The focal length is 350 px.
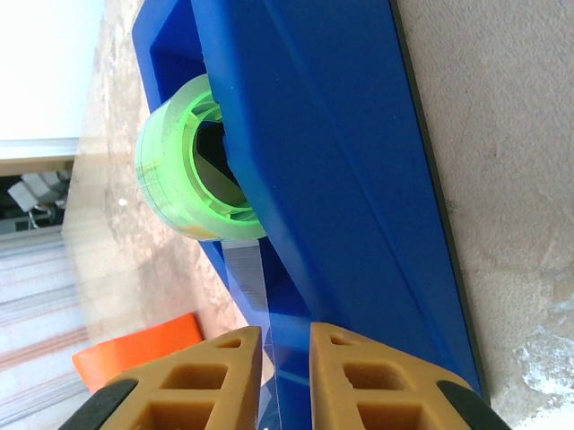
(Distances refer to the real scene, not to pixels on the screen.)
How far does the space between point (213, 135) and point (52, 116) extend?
1.986ft

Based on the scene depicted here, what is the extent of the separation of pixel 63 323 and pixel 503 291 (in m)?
0.918

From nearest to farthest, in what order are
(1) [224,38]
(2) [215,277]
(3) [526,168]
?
(1) [224,38], (3) [526,168], (2) [215,277]

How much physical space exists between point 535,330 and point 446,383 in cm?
5.6

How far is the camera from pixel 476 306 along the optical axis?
0.365 feet

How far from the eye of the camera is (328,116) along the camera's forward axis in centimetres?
8.4

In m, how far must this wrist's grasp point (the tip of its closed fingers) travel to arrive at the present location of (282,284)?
0.018

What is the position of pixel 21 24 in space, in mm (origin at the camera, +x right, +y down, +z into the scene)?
(-303, -215, 394)

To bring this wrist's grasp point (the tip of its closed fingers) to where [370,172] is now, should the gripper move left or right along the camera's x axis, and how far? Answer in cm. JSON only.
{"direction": "right", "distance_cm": 2.0}

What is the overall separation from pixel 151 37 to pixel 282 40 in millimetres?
48

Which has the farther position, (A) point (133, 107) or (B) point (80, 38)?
(B) point (80, 38)

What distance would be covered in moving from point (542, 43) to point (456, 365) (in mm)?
89

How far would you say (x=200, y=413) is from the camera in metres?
0.060

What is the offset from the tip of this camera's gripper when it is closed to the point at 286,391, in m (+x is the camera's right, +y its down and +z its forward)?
(-0.002, 0.023, 0.021)

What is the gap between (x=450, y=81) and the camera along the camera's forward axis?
0.105 metres

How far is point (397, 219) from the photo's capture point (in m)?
0.094

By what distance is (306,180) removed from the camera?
80 millimetres

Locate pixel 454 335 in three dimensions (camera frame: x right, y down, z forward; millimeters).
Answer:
(49, 36, 102)

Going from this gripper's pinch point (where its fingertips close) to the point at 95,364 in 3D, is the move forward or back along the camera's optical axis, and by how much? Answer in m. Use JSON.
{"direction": "forward", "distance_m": 0.176}

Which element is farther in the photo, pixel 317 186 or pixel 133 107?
pixel 133 107

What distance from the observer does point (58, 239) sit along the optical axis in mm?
827

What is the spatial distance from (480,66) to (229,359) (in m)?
0.101

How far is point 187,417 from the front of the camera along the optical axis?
6.1 cm

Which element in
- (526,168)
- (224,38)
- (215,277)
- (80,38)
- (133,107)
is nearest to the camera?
(224,38)

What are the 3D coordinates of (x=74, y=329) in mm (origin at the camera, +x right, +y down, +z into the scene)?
(-488, 263, 792)

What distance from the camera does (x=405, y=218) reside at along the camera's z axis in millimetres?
97

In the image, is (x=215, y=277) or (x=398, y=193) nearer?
(x=398, y=193)
